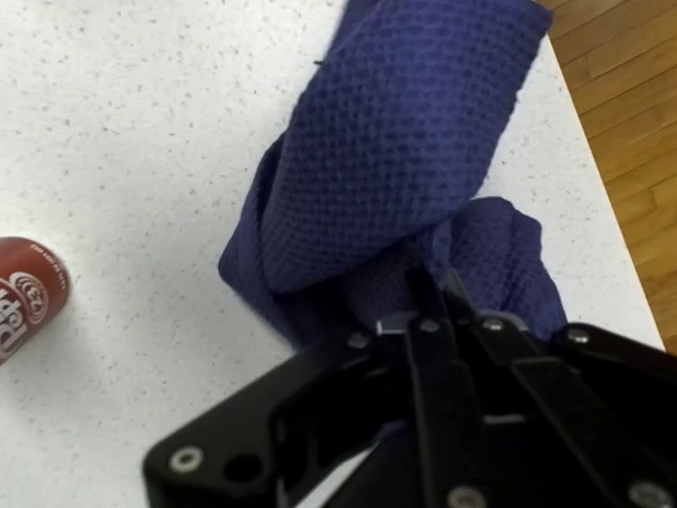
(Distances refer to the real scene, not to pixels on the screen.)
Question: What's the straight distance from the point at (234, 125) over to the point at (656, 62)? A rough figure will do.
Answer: approx 1.11 meters

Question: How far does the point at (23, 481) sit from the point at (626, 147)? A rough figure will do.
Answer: approx 1.19 meters

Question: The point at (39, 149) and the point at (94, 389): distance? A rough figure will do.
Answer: Somewhere around 0.16 meters.

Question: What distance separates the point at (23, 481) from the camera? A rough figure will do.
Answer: It's about 0.36 meters away.

